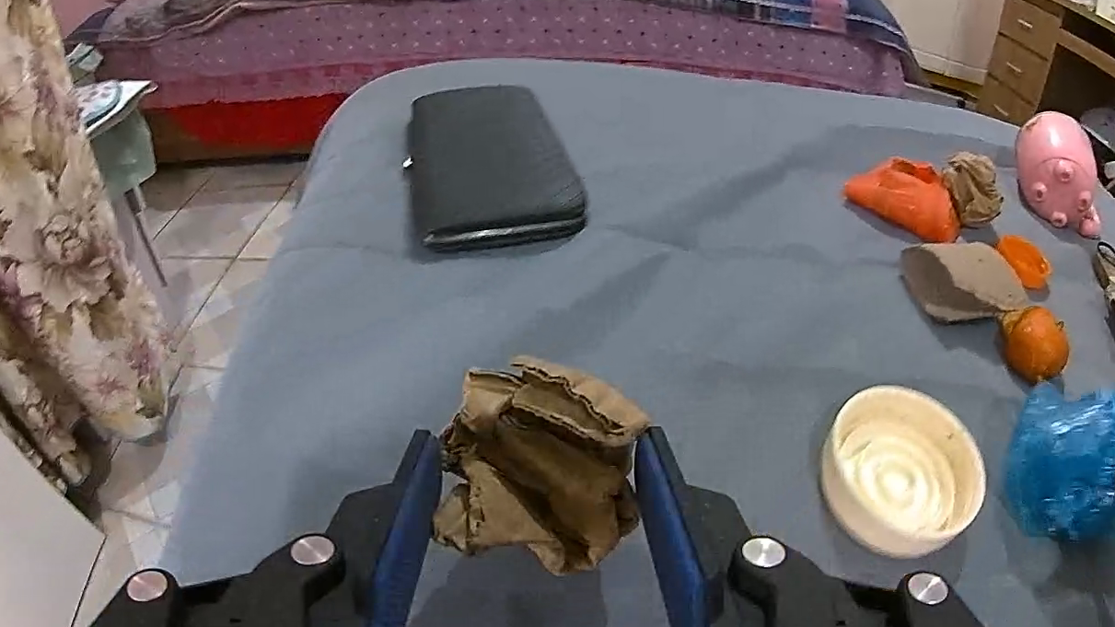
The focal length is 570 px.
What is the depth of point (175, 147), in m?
1.31
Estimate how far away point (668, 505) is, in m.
0.09
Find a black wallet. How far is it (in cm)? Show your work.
Position in the image: (490, 169)
Edge pixels: (407, 178), (569, 156)
Span in pixels = √((569 − 407)² + (178 − 156)²) = 163 px
True span ≈ 8.4 cm
Distance = focal length × true span ÷ span in pixels = 570 × 8.4 ÷ 163 = 29.4 cm
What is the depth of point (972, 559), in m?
0.13
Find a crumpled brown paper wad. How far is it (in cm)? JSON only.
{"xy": [555, 419], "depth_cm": 11.8}
